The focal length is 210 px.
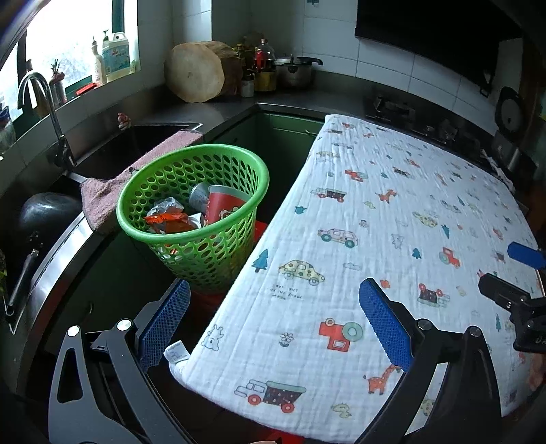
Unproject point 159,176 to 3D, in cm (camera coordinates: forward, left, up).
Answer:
(39.4, 24.6, 9.4)

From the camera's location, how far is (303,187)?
0.34 metres

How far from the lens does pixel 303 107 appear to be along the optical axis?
73.6 centimetres

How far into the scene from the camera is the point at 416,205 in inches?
12.50

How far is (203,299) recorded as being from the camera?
444mm

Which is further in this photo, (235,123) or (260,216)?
(260,216)

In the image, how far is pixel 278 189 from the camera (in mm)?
1030

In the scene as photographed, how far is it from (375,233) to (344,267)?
8.0cm

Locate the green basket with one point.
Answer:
(192,211)

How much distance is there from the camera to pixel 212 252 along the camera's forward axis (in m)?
0.31

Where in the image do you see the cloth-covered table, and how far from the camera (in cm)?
(392, 222), 28.8 cm

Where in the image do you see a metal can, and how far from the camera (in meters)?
(199, 196), 0.413 meters

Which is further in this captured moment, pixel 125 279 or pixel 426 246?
pixel 125 279

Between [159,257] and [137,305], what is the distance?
0.684 feet

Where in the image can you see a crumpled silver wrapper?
(167, 206)

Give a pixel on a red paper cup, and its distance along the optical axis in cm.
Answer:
(223, 208), 33.9 cm

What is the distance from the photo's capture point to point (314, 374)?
0.15 metres

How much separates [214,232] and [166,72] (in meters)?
0.98

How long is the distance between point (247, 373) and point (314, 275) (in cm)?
12.8

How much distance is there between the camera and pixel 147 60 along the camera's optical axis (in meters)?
0.63

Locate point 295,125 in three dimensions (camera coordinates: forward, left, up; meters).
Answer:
(0.786, -0.082, 0.383)

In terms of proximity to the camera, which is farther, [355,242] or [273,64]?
[273,64]
